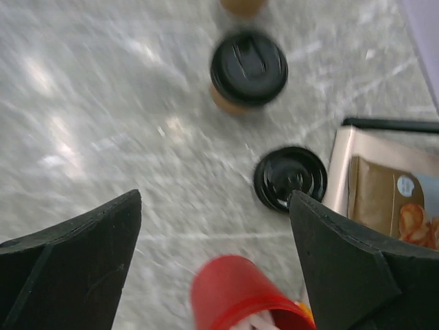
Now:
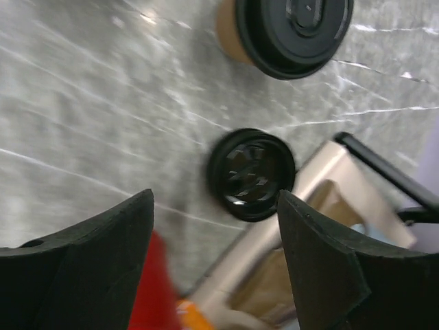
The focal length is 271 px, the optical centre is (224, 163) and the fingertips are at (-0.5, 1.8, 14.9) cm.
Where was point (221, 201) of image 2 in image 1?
[280, 210]
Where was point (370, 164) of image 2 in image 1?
[389, 128]
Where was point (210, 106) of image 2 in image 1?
[237, 151]
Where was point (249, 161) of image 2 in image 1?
[281, 172]
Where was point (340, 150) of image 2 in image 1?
[351, 132]
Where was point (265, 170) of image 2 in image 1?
[297, 172]
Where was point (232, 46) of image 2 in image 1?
[229, 108]
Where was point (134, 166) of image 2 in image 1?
[208, 213]
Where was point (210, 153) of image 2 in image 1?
[253, 181]
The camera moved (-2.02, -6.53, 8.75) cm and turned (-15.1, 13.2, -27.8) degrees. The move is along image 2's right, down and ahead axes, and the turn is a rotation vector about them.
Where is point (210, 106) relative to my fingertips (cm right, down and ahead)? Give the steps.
Match in image 1: (237, 151)
Lens distortion: small
Corrected for the turn = (237, 151) rotated by (15.1, -13.2, 27.8) degrees = (198, 71)
Shift in y = 71 - 106 = -35 px
Pixels from centre = 71 - 163 = -92 px
Depth = (focal length * move down - pixels from centre * move ahead) / shift = (271 * (-6.53) - (-92) * 8.75) / (-35) = (-1769.63 - (-805)) / (-35) = -964.63 / (-35) = 27.6 cm
Right of the camera = (x - centre x) * depth / focal length = (210 - 224) * 27.6 / 271 = -1.4 cm
Down from the camera = (y - centre y) * depth / focal length = (106 - 163) * 27.6 / 271 = -5.8 cm
From the fingertips = (right, down, depth) - fingertips = (-1.4, -5.8, 27.6) - (-0.5, 1.8, 14.9) = (-0.9, -7.6, 12.7) cm
Between the fingers? no
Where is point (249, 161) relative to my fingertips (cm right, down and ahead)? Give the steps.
Match in image 1: (281, 172)
Lens distortion: small
Corrected for the turn = (281, 172) rotated by (15.1, -13.2, 27.8) degrees = (227, 113)
Shift in y = 113 - 161 = -48 px
Pixels from centre = 113 - 163 = -50 px
Depth = (focal length * move down - pixels from centre * move ahead) / shift = (271 * (-6.53) - (-50) * 8.75) / (-48) = (-1769.63 - (-437.5)) / (-48) = -1332.13 / (-48) = 27.8 cm
Right of the camera = (x - centre x) * depth / focal length = (249 - 224) * 27.8 / 271 = 2.6 cm
Down from the camera = (y - centre y) * depth / focal length = (161 - 163) * 27.8 / 271 = -0.2 cm
From the fingertips = (right, down, depth) - fingertips = (2.6, -0.2, 27.8) - (-0.5, 1.8, 14.9) = (3.1, -2.0, 12.9) cm
Between the fingers? no
